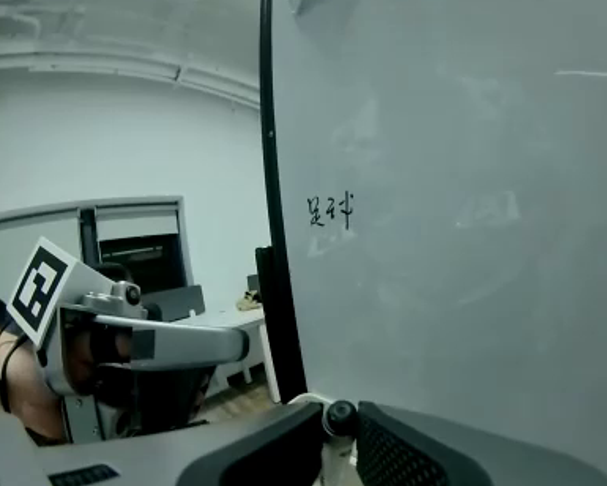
What is the distance between the camera and the surface at [213, 144]? [cm] Round it.
Answer:
231
Checking: how far is the surface at [495, 174] from my camera right now? [cm] Round it.
Answer:
11
Is the surface at [341, 92] less than 30 cm away from where the picture was taken?
Answer:
yes
